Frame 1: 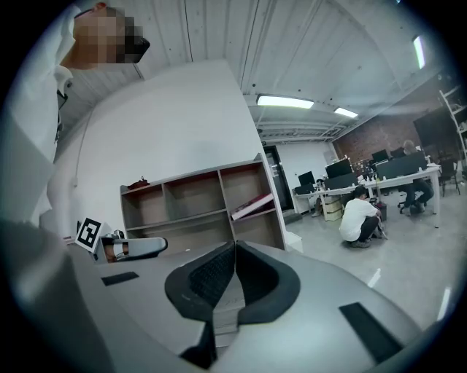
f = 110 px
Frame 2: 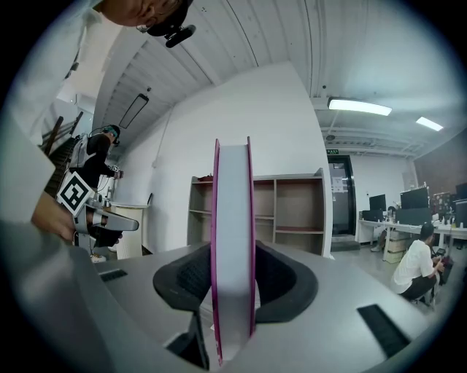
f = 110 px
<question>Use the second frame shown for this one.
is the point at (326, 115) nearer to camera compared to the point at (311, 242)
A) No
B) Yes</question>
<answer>A)</answer>
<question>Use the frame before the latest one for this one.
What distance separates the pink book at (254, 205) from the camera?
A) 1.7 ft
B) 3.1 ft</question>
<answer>A)</answer>
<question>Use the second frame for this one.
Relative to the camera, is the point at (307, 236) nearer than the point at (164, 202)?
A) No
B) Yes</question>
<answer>B)</answer>
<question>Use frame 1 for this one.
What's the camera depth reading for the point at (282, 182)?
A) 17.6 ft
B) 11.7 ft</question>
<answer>B)</answer>
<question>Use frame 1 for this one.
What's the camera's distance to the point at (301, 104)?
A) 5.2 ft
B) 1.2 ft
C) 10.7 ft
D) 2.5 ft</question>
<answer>A)</answer>
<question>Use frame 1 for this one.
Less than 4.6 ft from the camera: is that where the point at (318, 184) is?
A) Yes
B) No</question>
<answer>B)</answer>
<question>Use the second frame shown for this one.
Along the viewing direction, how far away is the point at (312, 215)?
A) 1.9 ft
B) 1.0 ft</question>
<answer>A)</answer>
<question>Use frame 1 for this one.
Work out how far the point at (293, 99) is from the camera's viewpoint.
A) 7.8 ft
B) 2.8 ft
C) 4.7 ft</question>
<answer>C)</answer>
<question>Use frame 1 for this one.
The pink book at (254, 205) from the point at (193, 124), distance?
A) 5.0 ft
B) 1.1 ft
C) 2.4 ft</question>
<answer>C)</answer>
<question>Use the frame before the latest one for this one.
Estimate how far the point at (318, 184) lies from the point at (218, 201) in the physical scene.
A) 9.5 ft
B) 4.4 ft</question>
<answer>A)</answer>
